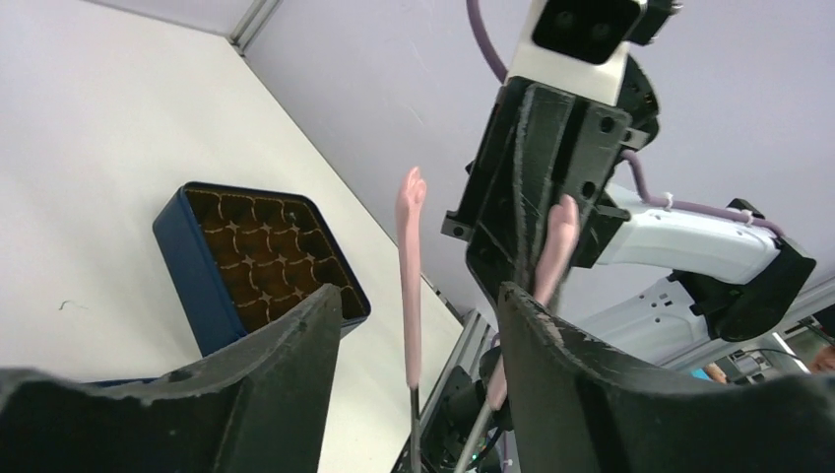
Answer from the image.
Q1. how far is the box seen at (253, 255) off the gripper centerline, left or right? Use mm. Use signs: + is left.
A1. +175

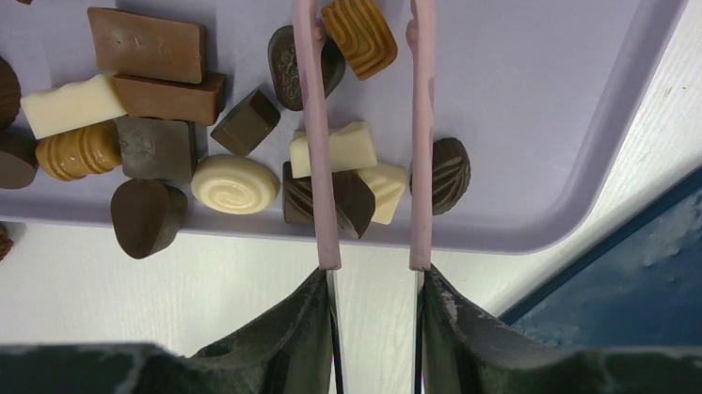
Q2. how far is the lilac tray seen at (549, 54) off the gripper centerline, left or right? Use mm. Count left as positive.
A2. -74

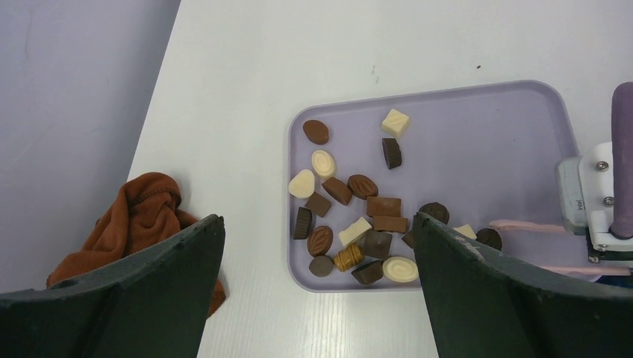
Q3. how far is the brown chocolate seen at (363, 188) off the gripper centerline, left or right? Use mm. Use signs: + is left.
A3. -49

